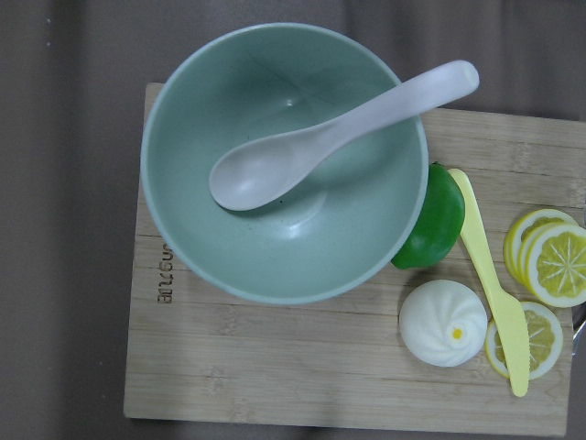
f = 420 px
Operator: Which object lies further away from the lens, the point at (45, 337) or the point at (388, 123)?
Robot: point at (45, 337)
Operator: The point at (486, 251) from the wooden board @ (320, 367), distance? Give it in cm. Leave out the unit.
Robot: 15
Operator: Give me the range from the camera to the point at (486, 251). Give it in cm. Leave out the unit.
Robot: 31
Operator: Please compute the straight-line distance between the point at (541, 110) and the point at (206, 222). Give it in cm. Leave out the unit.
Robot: 27
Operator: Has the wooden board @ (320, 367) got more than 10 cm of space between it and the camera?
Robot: Yes.
